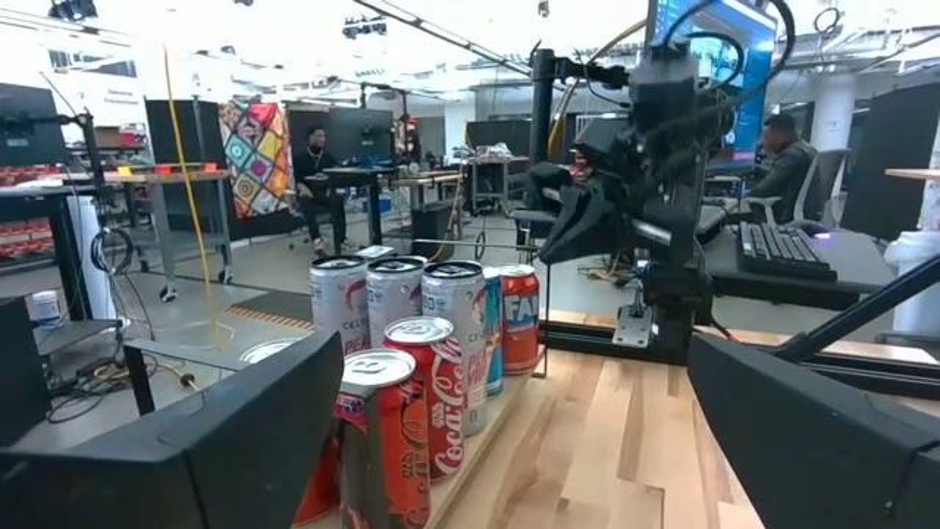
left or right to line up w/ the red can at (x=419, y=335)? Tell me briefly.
Confirmed: left.
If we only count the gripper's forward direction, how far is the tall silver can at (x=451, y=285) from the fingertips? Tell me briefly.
Around 280 mm forward.
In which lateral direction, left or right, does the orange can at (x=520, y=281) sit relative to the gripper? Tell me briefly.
Hmm, right.
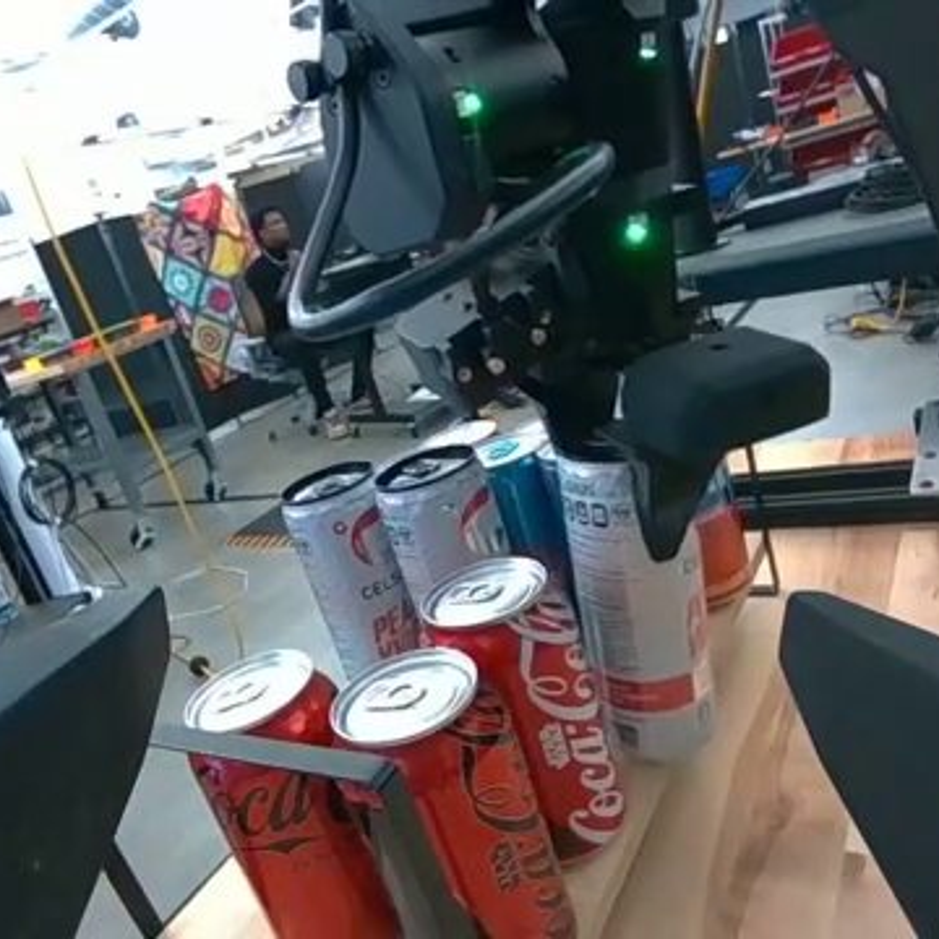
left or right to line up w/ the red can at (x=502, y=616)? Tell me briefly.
Confirmed: right.
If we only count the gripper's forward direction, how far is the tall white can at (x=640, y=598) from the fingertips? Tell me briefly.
Around 242 mm forward.
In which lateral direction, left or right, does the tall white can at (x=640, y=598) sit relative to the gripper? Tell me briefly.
Hmm, right.
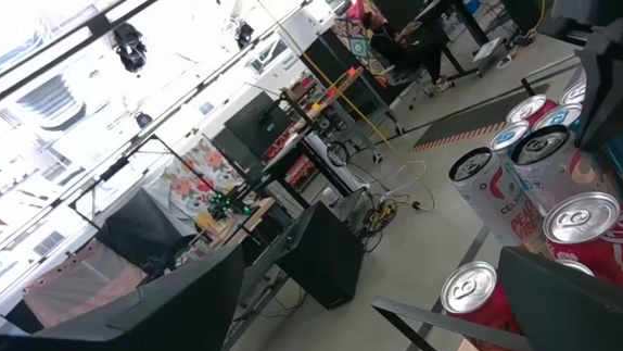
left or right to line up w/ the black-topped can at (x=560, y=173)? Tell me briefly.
Confirmed: right.
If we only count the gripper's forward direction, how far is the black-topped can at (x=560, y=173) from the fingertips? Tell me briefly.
Around 207 mm forward.
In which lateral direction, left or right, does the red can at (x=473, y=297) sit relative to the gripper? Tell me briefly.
Hmm, right.
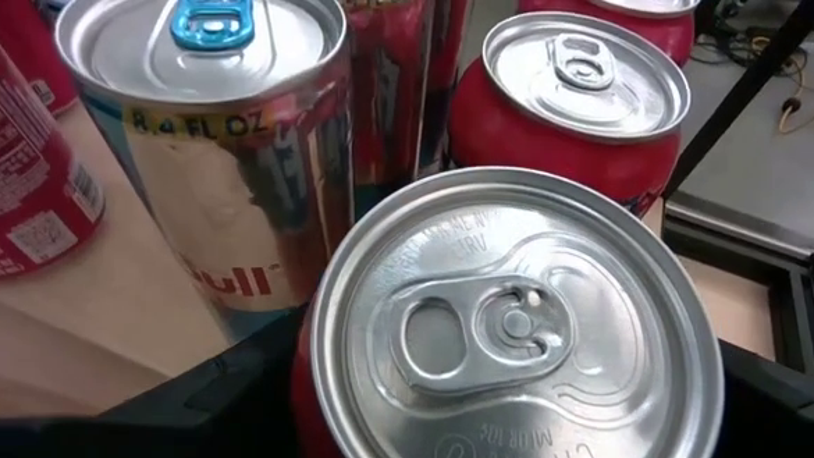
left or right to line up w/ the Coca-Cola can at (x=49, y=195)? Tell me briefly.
Confirmed: left.
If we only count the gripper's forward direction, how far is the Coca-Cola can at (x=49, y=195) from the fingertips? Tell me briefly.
Around 74 mm forward.
